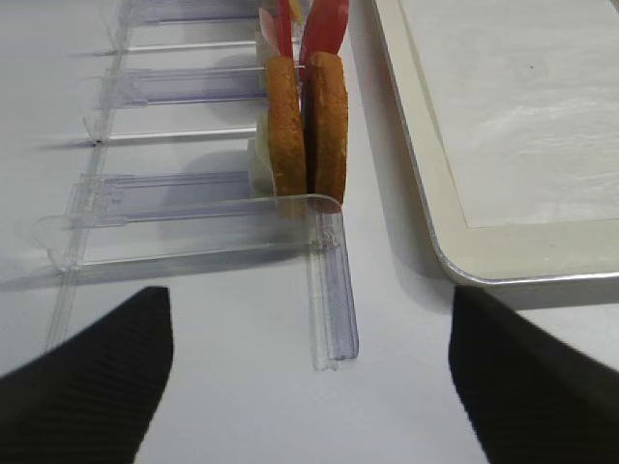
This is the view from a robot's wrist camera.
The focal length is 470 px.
Work out how far the surface at (75,246) is from the camera's viewpoint. A rough figure will do.
32 cm
Estimate how far from the lens the surface at (515,258) is. A rough figure will do.
31 cm
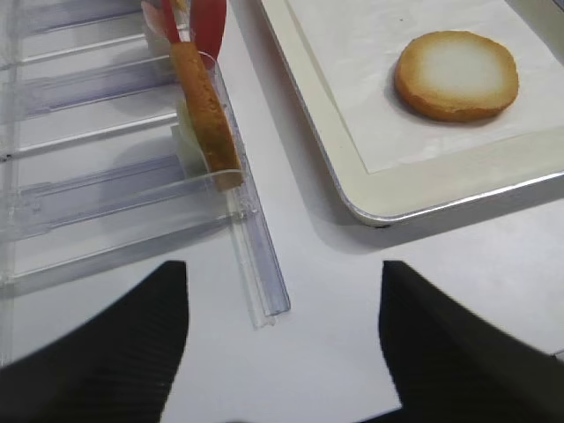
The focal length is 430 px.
Work out how far the surface at (53,313) is from the camera's viewpoint. A rough figure will do.
28 cm
Estimate how far from the lens the surface at (95,204) is. A rough figure will do.
32 cm
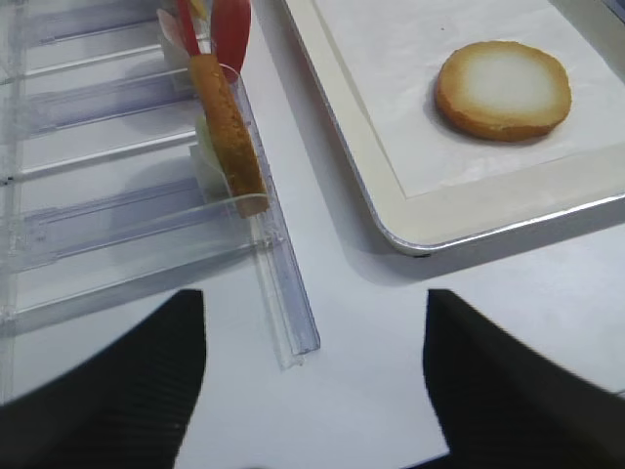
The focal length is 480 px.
Work out how far the surface at (547,347) is from the camera's viewpoint. A rough figure will do.
27 cm
Estimate how far from the lens the surface at (341,280) is. A rough figure will do.
30 cm
